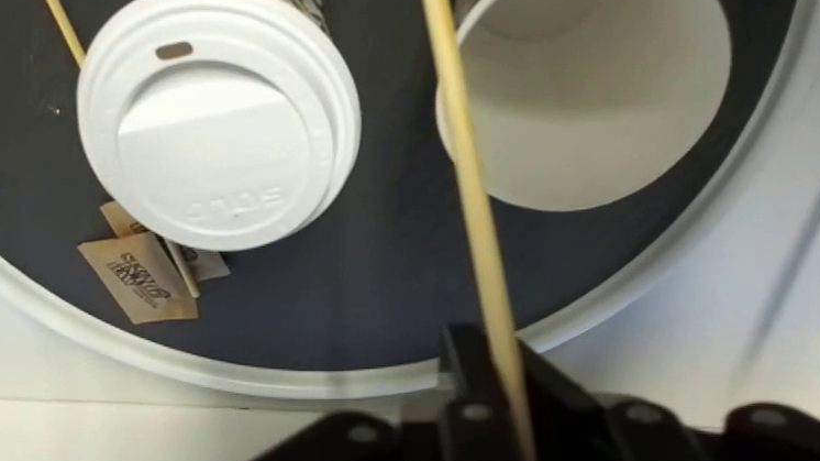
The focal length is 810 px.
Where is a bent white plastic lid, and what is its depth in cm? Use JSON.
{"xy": [218, 92], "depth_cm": 24.7}
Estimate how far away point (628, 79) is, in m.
0.29
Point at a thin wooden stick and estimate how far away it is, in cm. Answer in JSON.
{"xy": [62, 15], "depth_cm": 35.5}
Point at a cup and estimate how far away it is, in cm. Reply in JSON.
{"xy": [589, 15], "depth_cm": 32.9}
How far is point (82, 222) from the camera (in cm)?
43.4
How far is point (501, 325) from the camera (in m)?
0.16
